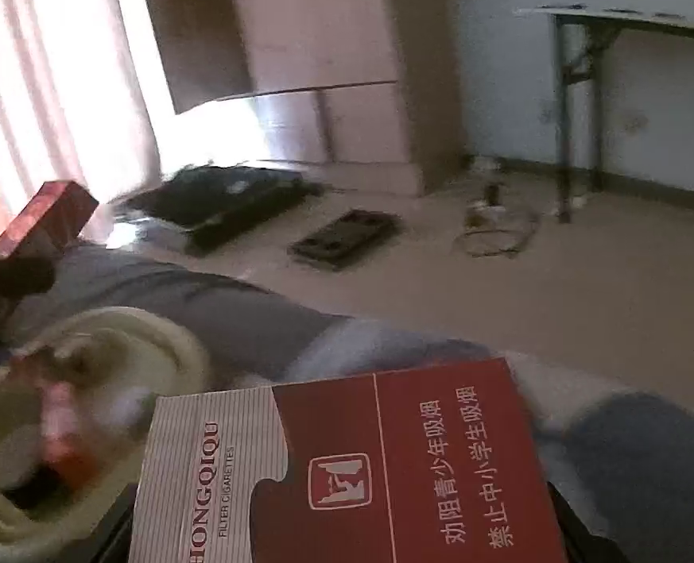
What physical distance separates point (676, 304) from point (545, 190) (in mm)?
805

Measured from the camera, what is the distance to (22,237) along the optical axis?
0.797 ft

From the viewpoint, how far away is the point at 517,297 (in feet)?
4.21

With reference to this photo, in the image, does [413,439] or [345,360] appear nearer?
[413,439]

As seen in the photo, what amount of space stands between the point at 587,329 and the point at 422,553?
1.22 meters

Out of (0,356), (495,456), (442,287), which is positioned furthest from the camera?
(442,287)

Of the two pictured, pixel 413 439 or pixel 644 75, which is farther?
pixel 644 75

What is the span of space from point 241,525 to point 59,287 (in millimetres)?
728

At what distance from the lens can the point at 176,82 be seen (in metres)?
2.03

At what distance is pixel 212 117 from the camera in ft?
7.85

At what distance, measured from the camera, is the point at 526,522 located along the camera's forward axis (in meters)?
0.08

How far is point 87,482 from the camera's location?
31.8 cm

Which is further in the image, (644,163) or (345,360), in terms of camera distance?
(644,163)

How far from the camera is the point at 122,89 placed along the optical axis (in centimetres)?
203.5

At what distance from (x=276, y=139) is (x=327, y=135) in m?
0.30

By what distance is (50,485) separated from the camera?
1.009 feet

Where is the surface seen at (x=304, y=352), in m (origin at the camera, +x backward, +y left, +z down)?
(-0.430, 0.037, 0.063)

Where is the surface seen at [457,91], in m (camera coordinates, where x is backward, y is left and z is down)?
(-2.010, -0.478, -0.841)

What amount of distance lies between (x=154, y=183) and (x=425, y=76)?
1.36 m

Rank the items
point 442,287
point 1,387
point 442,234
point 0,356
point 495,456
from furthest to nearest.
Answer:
point 442,234
point 442,287
point 0,356
point 1,387
point 495,456

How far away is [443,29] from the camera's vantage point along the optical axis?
6.052 ft

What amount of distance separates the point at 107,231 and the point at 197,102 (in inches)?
29.06

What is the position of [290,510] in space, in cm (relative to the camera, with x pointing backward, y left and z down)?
(-8.5, 1.1, 4.3)
